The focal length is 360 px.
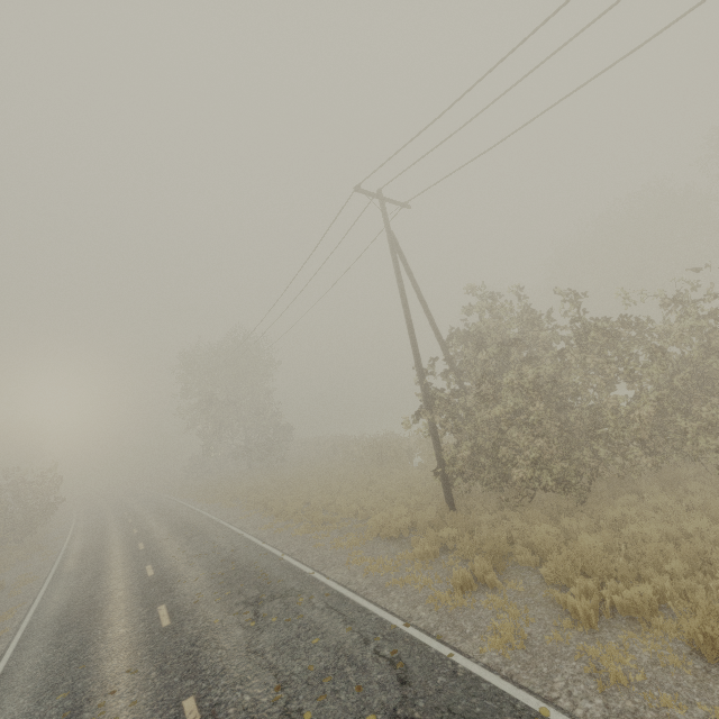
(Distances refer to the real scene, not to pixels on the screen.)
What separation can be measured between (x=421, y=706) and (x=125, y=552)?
1786 centimetres

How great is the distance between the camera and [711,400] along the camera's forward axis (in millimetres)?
8875

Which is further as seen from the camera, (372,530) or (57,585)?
(57,585)

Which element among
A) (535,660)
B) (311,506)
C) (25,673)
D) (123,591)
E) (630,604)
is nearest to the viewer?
(535,660)

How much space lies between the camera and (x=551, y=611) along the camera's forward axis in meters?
6.62

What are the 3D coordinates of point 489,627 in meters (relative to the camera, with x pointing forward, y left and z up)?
(6.50, -2.35, -4.84)

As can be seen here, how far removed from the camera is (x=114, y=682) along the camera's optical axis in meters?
7.34

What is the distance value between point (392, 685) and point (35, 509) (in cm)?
3327

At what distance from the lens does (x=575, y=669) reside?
5324 millimetres

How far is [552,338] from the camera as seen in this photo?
1223 cm

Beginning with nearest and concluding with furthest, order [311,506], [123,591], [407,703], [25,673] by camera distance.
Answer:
1. [407,703]
2. [25,673]
3. [123,591]
4. [311,506]

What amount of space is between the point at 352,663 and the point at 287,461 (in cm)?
3252

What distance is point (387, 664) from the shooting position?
6.05 m

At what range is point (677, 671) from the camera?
4898mm

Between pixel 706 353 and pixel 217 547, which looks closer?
pixel 706 353

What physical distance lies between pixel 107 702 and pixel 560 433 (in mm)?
12191

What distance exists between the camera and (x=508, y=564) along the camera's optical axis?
27.0ft

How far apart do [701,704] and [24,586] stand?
24.3 meters

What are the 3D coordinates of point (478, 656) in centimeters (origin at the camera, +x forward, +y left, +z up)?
(595, -196, -492)

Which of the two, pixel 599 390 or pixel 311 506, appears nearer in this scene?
pixel 599 390

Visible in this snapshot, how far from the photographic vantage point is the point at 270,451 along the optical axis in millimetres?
33375

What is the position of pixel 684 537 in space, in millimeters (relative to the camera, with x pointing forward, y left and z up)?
(7672, -6941, -3800)
